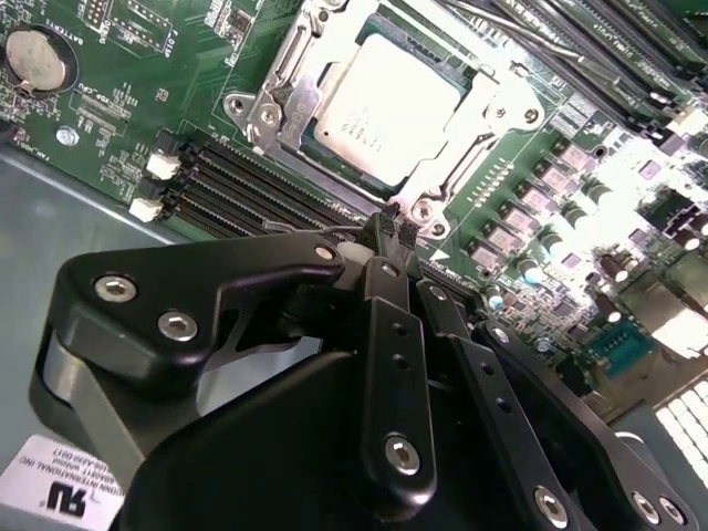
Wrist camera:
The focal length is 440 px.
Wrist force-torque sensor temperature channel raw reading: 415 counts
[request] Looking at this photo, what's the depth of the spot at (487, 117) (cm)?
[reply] 15.7
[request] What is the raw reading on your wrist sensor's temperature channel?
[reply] 415 counts
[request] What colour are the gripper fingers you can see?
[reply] The gripper fingers are black.
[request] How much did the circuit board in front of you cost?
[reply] Can't tell from the photo.
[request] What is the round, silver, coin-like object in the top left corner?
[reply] It is a coin cell battery.
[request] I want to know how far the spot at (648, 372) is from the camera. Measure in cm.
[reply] 19.6
